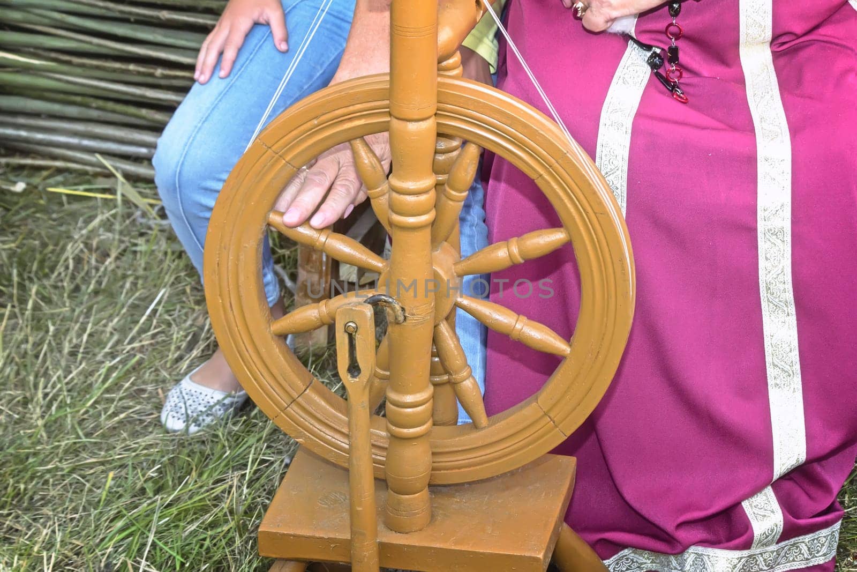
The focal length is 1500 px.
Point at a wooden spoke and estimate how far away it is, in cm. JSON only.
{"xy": [330, 244], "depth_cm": 184.7}
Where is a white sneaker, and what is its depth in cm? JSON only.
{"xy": [197, 406], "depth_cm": 250.3}
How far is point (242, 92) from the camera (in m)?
2.293
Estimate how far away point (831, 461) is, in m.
2.129
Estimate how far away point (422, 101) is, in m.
1.655
